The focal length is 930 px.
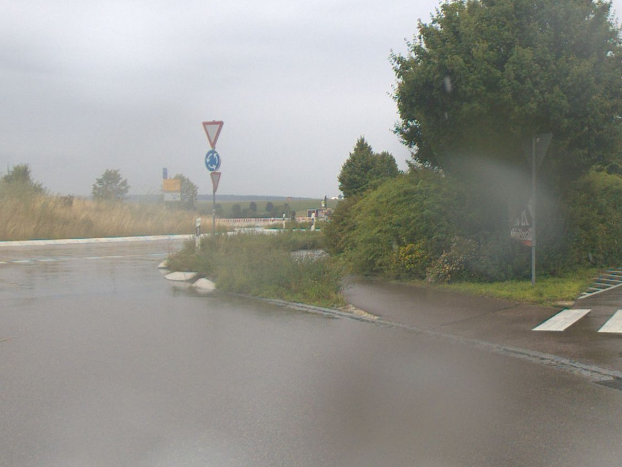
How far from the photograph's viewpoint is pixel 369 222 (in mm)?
23331

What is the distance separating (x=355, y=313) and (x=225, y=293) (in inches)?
201

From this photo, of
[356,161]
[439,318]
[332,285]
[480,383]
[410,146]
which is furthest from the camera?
[356,161]

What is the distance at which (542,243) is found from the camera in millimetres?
18485

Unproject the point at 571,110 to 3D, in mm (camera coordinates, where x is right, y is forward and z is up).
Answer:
(4824, 16942, 2157)

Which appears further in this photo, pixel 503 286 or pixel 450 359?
pixel 503 286

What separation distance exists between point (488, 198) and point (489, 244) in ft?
9.55

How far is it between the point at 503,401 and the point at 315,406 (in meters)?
1.54

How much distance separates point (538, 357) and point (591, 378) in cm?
120

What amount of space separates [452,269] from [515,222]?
1583 millimetres

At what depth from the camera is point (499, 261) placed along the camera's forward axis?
18.6m

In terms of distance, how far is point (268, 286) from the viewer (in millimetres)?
17767

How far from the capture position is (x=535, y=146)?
16.9m

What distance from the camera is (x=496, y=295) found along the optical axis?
1633cm

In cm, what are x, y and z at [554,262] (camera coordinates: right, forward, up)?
(496, 1867, -55)

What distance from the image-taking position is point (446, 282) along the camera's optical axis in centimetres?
1899

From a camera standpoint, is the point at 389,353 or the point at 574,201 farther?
the point at 574,201

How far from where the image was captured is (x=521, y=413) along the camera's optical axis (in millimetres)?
6937

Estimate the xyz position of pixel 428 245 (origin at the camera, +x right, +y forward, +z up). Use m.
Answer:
(2.65, 20.84, -0.27)

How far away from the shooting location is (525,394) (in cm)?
787

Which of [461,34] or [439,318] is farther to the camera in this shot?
[461,34]

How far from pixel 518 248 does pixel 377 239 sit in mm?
4896

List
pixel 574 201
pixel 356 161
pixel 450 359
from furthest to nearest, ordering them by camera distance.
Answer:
pixel 356 161
pixel 574 201
pixel 450 359
